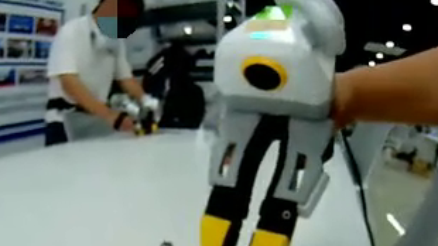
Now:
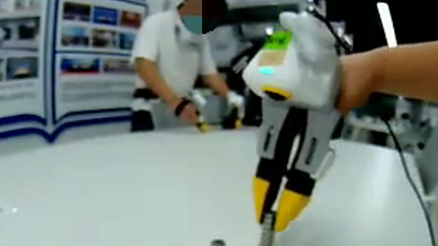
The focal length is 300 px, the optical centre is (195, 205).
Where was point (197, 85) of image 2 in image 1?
[113, 91]
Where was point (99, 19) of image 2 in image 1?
[15, 28]
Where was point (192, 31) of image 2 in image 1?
[108, 36]
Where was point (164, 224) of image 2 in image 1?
out of view
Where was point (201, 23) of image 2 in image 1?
[116, 26]
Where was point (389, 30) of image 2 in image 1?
hidden
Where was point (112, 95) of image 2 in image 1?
[27, 107]
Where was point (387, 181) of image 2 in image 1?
hidden
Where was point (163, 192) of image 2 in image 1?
[64, 217]
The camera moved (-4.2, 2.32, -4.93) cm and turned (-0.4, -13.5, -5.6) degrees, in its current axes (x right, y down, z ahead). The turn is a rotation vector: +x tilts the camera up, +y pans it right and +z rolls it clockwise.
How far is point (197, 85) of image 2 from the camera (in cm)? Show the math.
Match in image 1: (113, 91)
Lens distortion: too large to triangulate
Depth ≈ 157.9 cm
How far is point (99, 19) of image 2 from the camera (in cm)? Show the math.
Match in image 1: (15, 28)
Lens distortion: too large to triangulate
Depth ≈ 206.4 cm
